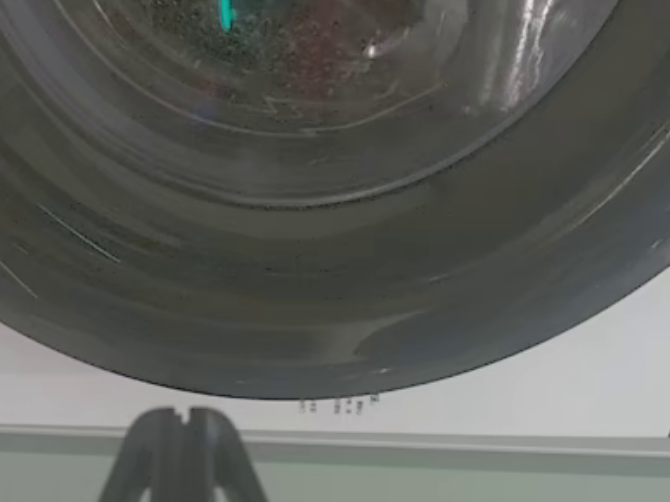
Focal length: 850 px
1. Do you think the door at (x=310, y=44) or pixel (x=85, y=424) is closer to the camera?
The door at (x=310, y=44), I think.
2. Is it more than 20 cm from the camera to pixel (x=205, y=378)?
yes
